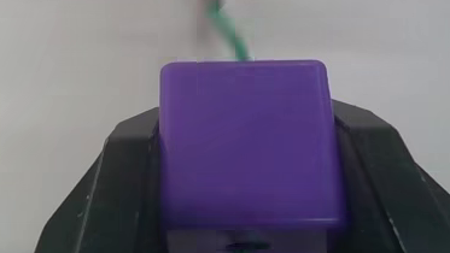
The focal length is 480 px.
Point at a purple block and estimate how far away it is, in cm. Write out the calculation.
Pixel: (251, 171)
Endpoints: (162, 166), (338, 161)
Size in pixels = sqrt((338 - 162)^2 + (166 - 161)^2) = 176 px
Physical size ≈ 2.7 cm
Distance = focal length * physical size / size in pixels = 480 * 2.7 / 176 = 7.4 cm
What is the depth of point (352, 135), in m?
0.074
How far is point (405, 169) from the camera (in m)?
0.067
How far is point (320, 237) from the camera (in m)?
0.072
